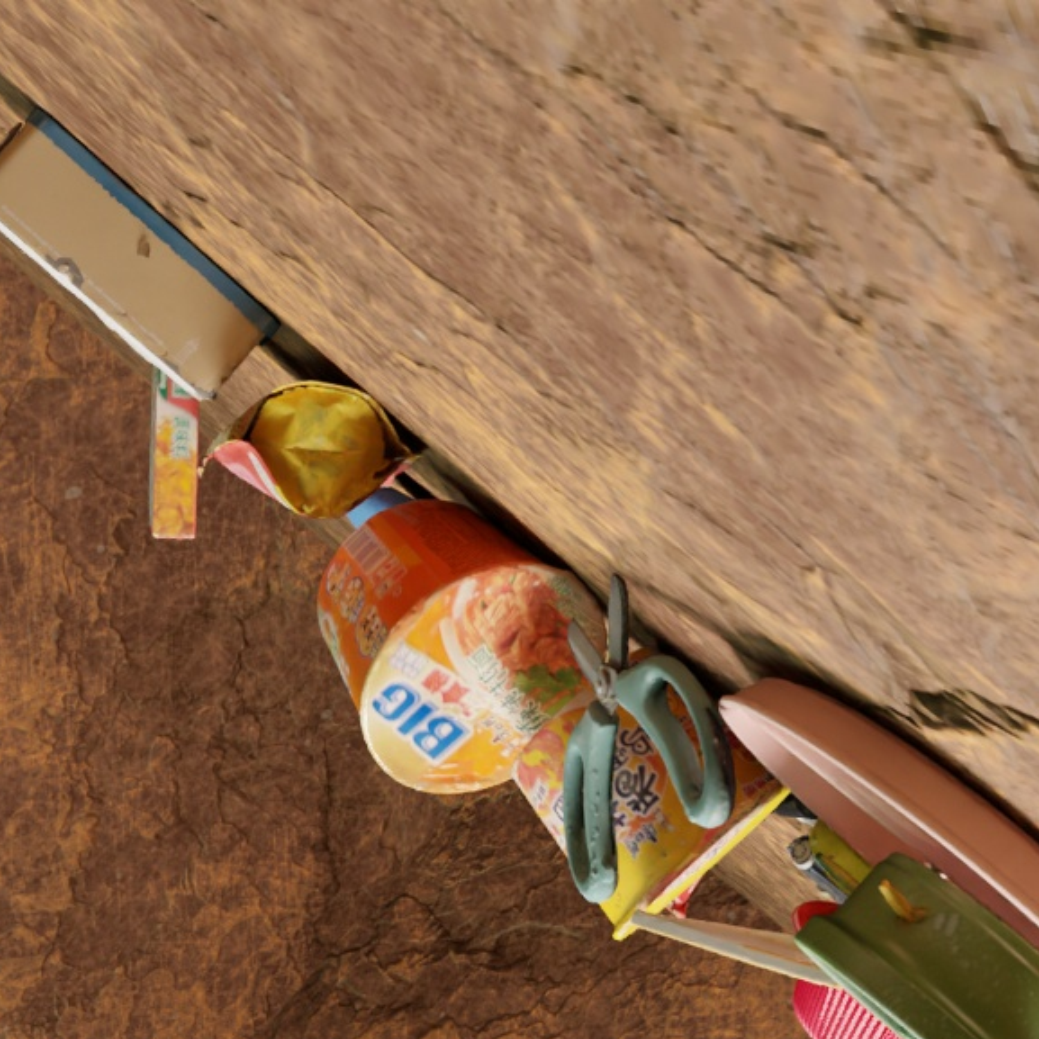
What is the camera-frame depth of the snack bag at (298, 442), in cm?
97.8
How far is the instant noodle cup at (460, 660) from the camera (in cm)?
94.9
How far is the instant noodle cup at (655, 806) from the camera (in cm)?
90.3
